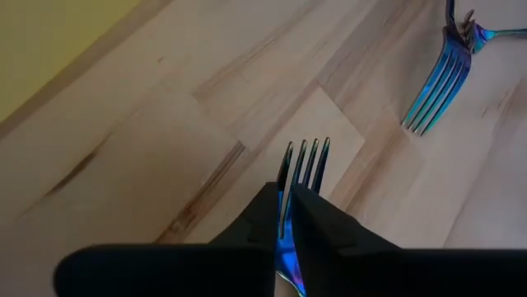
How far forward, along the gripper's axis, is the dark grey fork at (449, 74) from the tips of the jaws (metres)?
Something like 0.065 metres.
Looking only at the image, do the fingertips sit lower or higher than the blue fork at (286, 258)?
The fingertips are higher in the image.
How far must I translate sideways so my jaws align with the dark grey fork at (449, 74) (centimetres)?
9.8 centimetres right, approximately.
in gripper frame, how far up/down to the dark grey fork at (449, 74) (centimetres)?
It's 4.5 centimetres up in the gripper's frame.
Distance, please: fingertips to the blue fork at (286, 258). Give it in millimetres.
29 millimetres from the fingertips.
